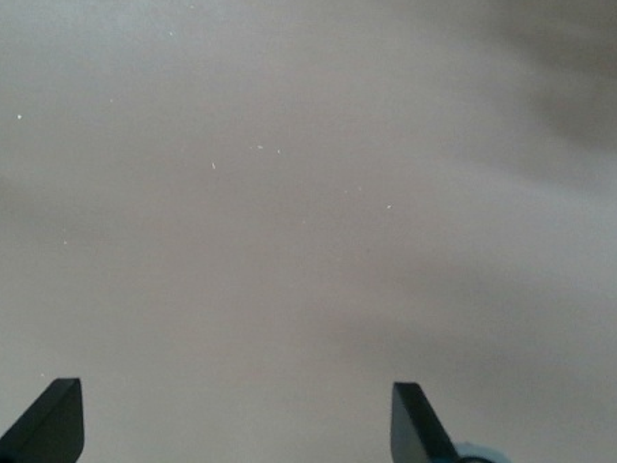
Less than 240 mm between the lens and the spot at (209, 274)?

No

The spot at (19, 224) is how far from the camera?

577 mm

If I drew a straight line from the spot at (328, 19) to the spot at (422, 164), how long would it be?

177 mm

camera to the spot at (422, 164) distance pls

557 mm

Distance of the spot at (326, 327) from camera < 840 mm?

Yes

